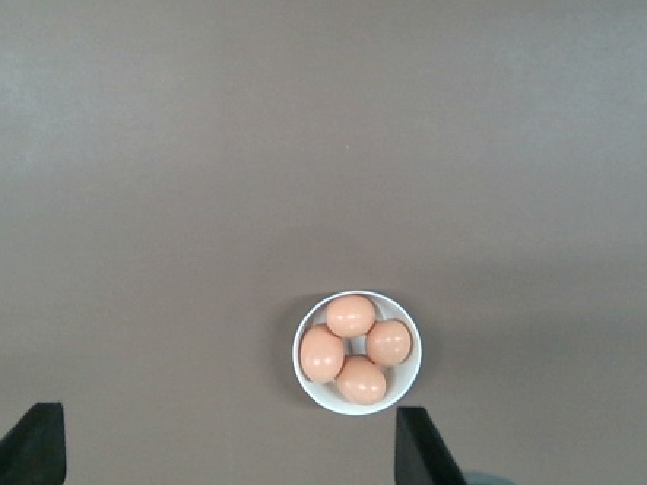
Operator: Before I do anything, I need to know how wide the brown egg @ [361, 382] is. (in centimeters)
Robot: 4.4 cm.
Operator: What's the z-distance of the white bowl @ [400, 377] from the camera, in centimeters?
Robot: 53.7 cm.
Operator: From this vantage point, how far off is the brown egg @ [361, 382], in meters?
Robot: 0.518 m.
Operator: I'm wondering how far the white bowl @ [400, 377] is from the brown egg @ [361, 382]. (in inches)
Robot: 1.8 in.
